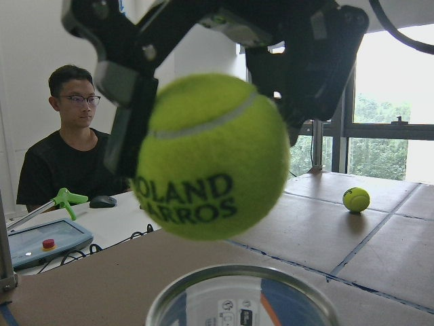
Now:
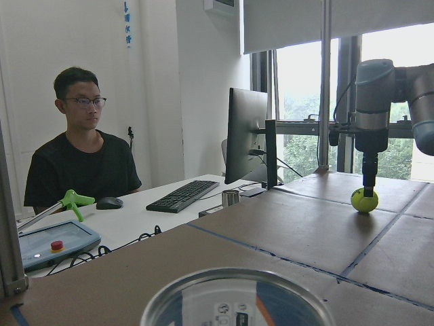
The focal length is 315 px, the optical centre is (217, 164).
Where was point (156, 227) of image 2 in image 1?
[149, 225]
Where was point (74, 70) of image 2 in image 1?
[68, 68]
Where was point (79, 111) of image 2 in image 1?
[72, 108]
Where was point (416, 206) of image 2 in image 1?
[407, 206]
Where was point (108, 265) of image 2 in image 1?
[100, 264]
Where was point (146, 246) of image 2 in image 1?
[138, 245]
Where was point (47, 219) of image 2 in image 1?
[39, 217]
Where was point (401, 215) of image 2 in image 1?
[392, 215]
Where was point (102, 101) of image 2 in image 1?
[96, 99]
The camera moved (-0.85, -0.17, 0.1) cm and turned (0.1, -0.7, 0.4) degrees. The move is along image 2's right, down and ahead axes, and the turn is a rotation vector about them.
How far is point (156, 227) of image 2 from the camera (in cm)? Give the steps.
Same point in image 1: (149, 225)
Lens distortion: small
Without the rotation = (149, 225) rotated by (-0.1, 0.7, -0.4) degrees = (153, 226)
Disparity in x = 153 − 156 = -3 px, too small to triangulate
Estimated depth ≈ 83.7 cm
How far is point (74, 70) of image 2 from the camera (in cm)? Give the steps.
Same point in image 1: (68, 68)
Lens distortion: small
Without the rotation = (68, 68) rotated by (-0.1, 0.7, -0.4) degrees = (72, 70)
Disparity in x = 72 − 74 = -2 px, too small to triangulate
Estimated depth ≈ 136.5 cm
